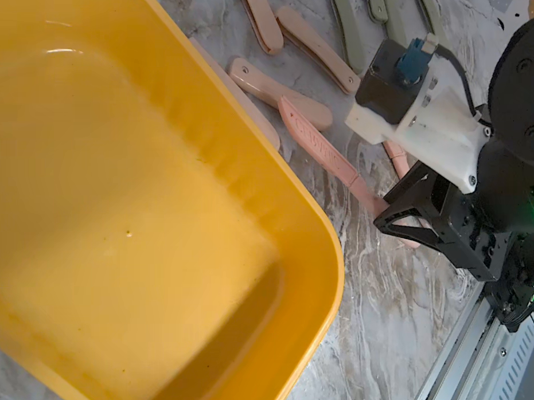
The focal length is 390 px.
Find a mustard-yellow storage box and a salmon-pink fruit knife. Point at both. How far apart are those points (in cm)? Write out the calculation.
Mustard-yellow storage box: at (47, 192), depth ≈ 22.0 cm
Salmon-pink fruit knife: at (318, 151), depth ≈ 31.5 cm
Offset in the image plane ≈ 15.8 cm
Depth offset = 31.5 - 22.0 = 9.5 cm
Distance = √(offset in the image plane² + depth offset²) = √(15.8² + 9.5²) = 18.4 cm
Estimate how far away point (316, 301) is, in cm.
26.4
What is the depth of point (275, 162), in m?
0.244
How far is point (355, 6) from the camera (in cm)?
41.1
